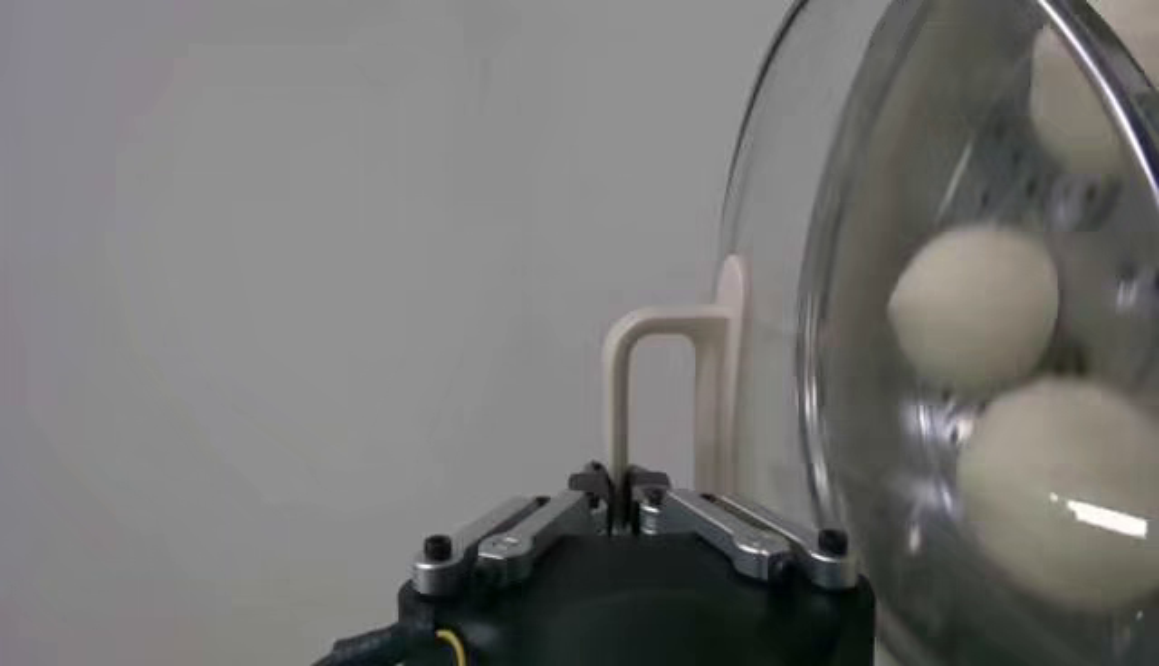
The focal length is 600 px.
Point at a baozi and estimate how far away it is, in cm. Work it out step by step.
Position in the image: (973, 304)
Opposite edges: (947, 386), (1000, 228)
Apparent size = sqrt((1000 - 947)^2 + (386 - 228)^2) = 167 px
Real size: about 7.6 cm
Distance from the camera = focal length * real size / apparent size = 600 * 7.6 / 167 = 27.3 cm
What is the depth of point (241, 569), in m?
0.54
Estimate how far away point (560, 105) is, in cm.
52.1
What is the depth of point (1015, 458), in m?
0.21
